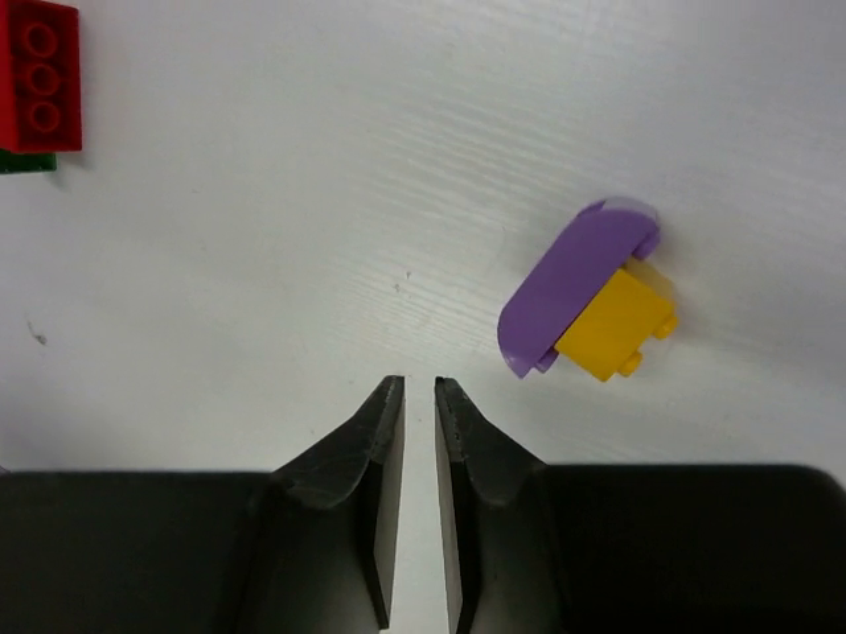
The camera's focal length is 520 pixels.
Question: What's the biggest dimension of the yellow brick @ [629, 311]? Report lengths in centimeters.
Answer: 3.7 centimeters

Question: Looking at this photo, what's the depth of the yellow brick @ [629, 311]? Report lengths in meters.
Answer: 0.148 meters

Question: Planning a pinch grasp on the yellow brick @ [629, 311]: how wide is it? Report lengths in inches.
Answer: 0.7 inches

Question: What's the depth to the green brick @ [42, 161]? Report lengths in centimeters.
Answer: 25.7 centimeters

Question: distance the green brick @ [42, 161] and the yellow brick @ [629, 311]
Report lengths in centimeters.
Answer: 28.1 centimeters

